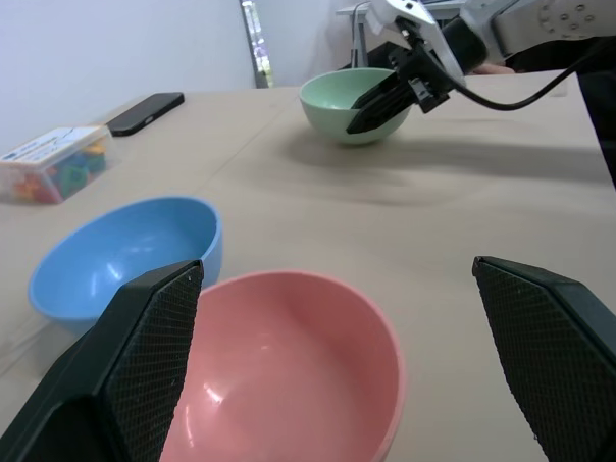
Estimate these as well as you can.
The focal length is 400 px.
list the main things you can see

three bowls, a robot arm, a clear plastic box, a black phone-like object, gripper fingers

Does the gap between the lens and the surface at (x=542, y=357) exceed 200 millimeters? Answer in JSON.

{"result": false}

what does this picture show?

A gripper's view of a table with several coloured bowls and another robot arm reaching in at the back.

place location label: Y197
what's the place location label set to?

Y197

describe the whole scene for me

A light-coloured tabletop holds a pink bowl and a blue bowl up close, with a pale green bowl further back beside another robot arm's gripper. A clear box of colourful pieces and a flat black phone-like object sit on the left side. Two dark, textured gripper fingers frame the view at the bottom corners.

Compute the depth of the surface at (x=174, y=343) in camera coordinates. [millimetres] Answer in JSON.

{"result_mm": 80}

